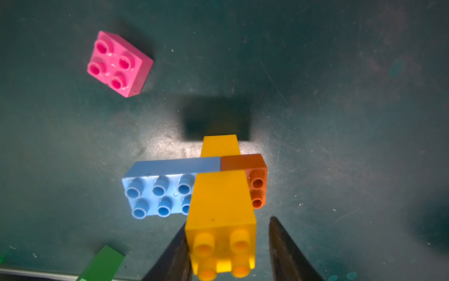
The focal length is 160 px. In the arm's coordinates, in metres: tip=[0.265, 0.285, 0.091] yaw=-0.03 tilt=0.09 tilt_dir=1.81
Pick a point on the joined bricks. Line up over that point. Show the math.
Joined bricks: at (219, 194)
Going straight down, the gripper lands at: (228, 228)
Offset right in the image: about -0.005 m
Offset up in the image: about 0.025 m
Image right, in the arm's axes = (cos(yaw), sin(yaw)) = (cos(-0.03), sin(-0.03)) = (1.000, -0.030)
Image up, in the arm's axes = (-sin(yaw), cos(yaw)) = (0.030, 1.000)
Move = offset right * image right + offset up * image up = -0.005 * (1.000, -0.030) + 0.025 * (0.030, 1.000) = (-0.004, 0.025) m
New position = tip + move = (0.265, 0.285) + (-0.004, 0.025) = (0.261, 0.310) m
Distance to move = sqrt((-0.004)^2 + 0.025^2) = 0.025 m
Lined up before the move (within 0.02 m)? 0.025 >= 0.02, so no
